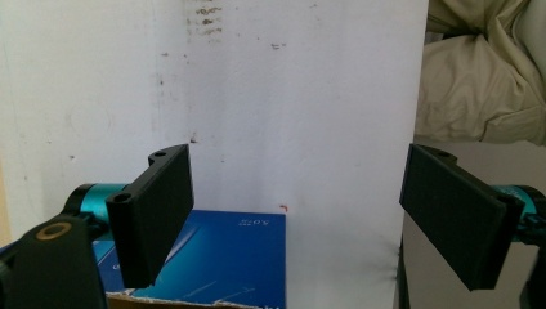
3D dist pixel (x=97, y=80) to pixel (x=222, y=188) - 19.4 cm
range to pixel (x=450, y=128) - 44.3 cm
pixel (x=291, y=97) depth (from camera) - 32.0 cm
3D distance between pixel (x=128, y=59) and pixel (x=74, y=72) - 6.8 cm
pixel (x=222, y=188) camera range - 34.2 cm
